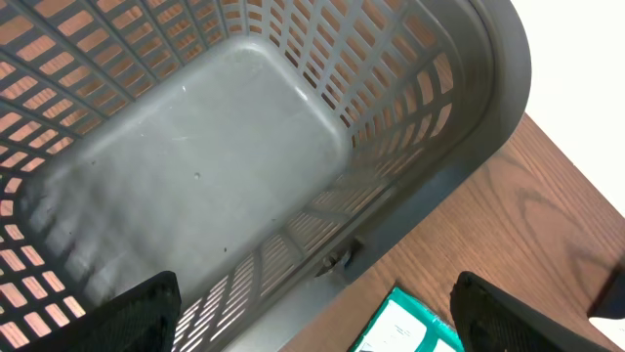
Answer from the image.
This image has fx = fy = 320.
Would a straight-line move of 46 centimetres from the gripper's fingertips be too short to reach the grey basket @ (195, 176)? Answer in JSON.

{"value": false}

In this photo, with respect to the grey basket @ (195, 176), does the green packet @ (410, 328) appear left or right? Answer in JSON.

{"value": "right"}

Quick one: down or up in the image to get the gripper lined up with the green packet @ (410, 328)? Answer in JSON.

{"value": "down"}

